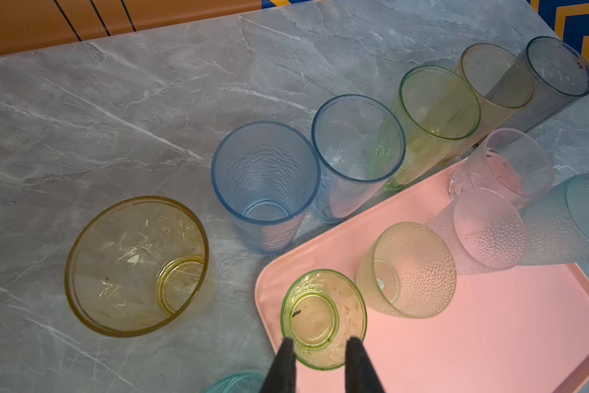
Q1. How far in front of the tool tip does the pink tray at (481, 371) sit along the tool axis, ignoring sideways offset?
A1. approx. 5.8in

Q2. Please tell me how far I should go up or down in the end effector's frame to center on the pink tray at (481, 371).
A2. 9.2in down

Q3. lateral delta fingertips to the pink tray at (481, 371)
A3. 6.8in right

